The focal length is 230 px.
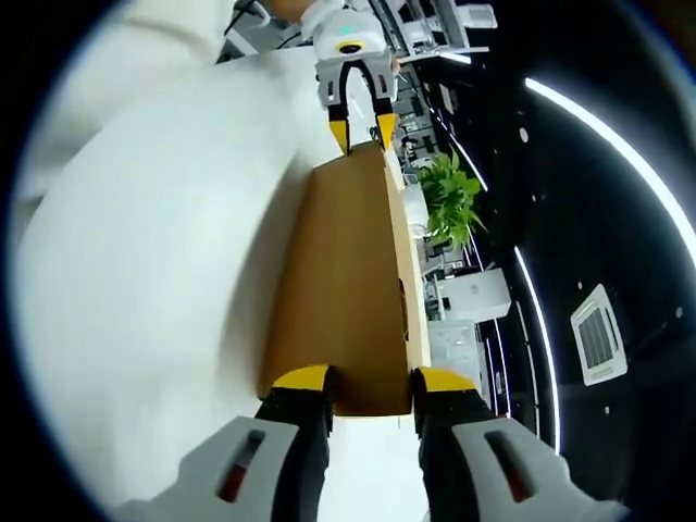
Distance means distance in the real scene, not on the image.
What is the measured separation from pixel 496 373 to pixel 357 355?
20.289 feet

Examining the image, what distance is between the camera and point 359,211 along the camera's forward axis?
191 mm

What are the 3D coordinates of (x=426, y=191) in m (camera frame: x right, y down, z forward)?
(0.209, -0.254, 0.749)

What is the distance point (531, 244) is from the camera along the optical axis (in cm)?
309.4

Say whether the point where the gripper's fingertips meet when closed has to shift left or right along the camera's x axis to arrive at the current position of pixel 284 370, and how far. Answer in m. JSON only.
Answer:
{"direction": "left", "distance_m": 0.066}

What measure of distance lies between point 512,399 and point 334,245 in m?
6.37

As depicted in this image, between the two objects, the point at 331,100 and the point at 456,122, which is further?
the point at 456,122

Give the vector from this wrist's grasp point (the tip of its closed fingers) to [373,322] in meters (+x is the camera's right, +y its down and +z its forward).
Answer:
(-0.007, -0.022, 0.002)

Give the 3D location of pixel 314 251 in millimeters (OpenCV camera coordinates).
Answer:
(-43, -11, 186)

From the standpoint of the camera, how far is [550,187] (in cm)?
212.9

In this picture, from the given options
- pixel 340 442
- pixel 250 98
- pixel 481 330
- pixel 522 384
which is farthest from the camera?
pixel 481 330

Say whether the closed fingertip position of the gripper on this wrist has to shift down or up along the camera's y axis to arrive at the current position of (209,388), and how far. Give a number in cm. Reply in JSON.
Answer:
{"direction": "down", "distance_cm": 2.0}

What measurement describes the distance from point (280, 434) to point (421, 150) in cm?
604.3

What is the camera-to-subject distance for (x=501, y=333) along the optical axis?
4880 mm

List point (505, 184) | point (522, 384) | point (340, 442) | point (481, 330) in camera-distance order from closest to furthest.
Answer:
point (340, 442) → point (505, 184) → point (522, 384) → point (481, 330)

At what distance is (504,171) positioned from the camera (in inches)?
131.76

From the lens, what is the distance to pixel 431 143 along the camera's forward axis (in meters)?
5.06

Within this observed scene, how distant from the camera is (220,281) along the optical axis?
13.2cm

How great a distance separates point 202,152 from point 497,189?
4890 millimetres

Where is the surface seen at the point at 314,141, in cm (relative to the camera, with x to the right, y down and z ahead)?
(-8.2, -19.5, 31.9)

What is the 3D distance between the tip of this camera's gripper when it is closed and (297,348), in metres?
0.06

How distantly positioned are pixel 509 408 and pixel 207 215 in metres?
6.44

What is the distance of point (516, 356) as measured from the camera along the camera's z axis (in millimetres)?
4417

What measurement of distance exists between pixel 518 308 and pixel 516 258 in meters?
1.22

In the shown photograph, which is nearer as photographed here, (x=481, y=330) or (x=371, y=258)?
(x=371, y=258)

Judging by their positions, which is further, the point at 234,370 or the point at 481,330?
the point at 481,330

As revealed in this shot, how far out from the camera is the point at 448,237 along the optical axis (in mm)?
802
